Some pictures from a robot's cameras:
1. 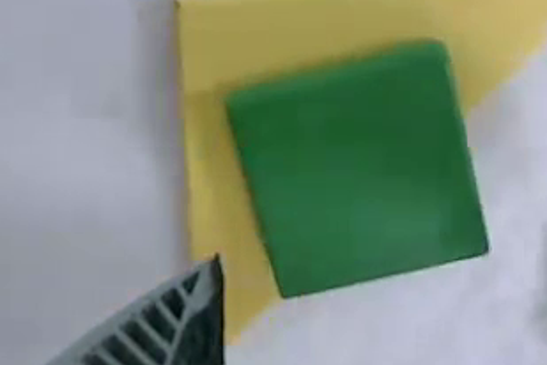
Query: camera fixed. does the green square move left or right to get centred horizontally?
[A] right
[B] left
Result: B
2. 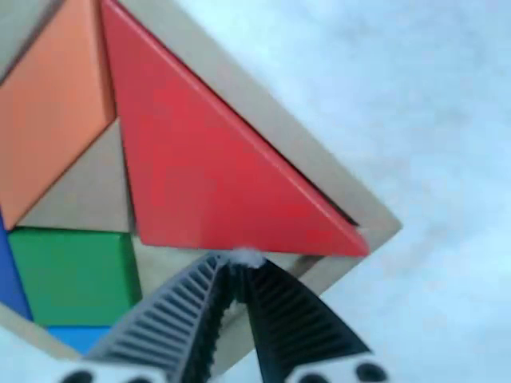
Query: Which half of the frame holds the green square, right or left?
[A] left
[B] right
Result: A
